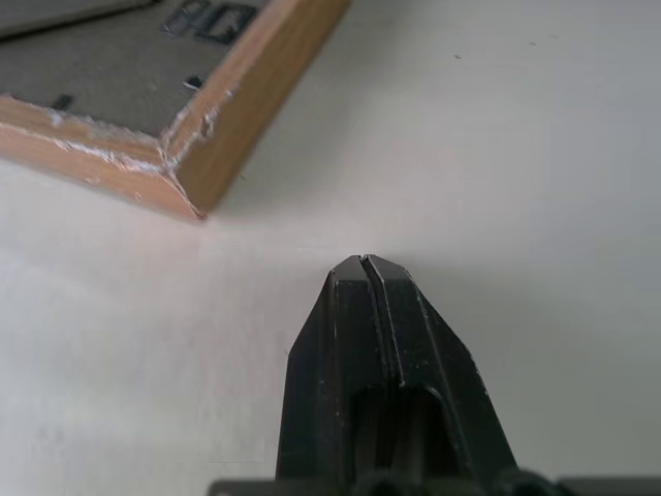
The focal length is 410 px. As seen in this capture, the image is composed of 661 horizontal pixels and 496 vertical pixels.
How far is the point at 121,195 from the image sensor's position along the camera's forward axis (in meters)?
0.117

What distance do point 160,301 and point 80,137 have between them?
4.7 cm

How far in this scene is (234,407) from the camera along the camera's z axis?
0.095 metres

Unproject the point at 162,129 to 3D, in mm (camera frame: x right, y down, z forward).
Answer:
(-45, -32, 109)

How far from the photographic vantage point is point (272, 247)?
11.0 centimetres

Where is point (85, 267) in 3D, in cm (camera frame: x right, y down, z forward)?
(-6.9, 0.5, 11.3)

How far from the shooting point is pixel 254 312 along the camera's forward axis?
0.102 metres

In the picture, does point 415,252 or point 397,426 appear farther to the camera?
point 415,252

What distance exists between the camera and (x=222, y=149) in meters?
0.108

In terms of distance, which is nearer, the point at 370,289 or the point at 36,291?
the point at 370,289

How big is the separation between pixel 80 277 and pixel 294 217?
0.062 m

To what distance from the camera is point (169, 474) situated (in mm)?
90

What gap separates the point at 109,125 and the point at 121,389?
2.68 inches

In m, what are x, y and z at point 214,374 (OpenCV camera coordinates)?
(-0.028, 0.030, 0.097)

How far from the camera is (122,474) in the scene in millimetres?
91

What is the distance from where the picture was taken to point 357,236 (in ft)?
0.357

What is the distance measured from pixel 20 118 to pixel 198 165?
5.4cm

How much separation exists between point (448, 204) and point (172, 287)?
0.079 meters

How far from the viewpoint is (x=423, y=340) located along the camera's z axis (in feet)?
0.216

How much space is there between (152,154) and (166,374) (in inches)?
2.09
